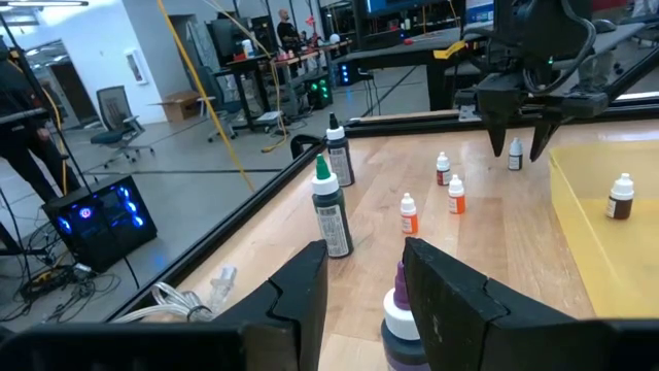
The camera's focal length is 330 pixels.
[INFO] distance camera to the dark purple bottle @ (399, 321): 21.0 centimeters.
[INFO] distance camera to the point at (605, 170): 37.6 centimeters.
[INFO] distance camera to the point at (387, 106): 327.9 centimeters.
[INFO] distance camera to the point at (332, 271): 36.8 centimeters.
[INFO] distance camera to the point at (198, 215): 248.6 centimeters.
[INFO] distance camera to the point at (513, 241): 35.5 centimeters.
